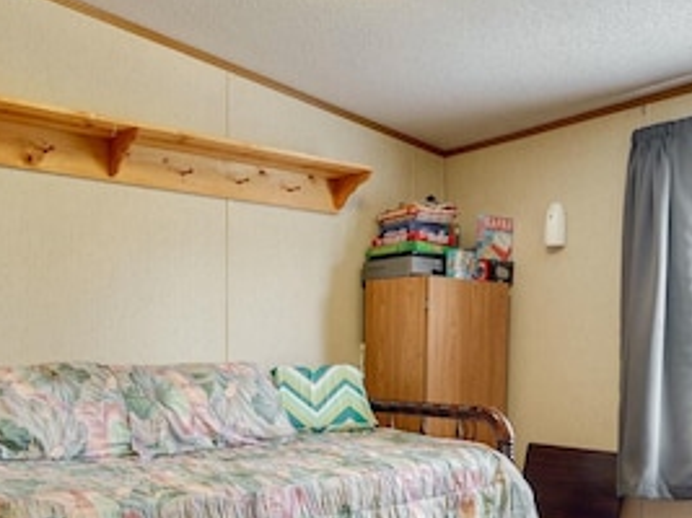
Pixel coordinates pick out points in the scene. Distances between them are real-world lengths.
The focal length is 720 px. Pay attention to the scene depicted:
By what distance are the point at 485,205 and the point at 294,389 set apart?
5.82 feet

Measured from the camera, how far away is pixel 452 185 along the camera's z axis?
4.52 meters

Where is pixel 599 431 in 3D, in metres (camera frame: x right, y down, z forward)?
(1.17, 0.85, 3.70)

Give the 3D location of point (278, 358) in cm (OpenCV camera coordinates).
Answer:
(-33, 48, 342)

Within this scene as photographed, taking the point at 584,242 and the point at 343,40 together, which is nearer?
the point at 343,40

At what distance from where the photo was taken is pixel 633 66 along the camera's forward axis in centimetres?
348

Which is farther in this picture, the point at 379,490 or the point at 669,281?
the point at 669,281

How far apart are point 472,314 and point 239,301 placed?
4.00 ft

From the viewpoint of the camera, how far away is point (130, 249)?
2.86m

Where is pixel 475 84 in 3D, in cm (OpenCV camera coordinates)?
(53, -75, 362)

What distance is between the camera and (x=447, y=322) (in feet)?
12.1

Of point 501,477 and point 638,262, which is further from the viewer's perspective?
point 638,262

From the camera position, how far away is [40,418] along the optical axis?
7.00 ft

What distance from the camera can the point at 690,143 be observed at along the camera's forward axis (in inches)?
140

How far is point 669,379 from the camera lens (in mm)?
3422

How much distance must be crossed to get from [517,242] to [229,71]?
178cm

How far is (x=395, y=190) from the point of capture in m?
4.19

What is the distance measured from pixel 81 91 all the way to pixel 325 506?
6.01 ft

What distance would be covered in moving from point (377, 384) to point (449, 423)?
41 cm

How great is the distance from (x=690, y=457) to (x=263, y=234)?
2064 mm

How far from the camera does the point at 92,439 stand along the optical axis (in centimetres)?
223

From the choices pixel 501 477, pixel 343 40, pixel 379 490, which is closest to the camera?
pixel 379 490

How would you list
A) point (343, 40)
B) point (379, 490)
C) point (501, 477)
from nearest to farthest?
point (379, 490) → point (501, 477) → point (343, 40)
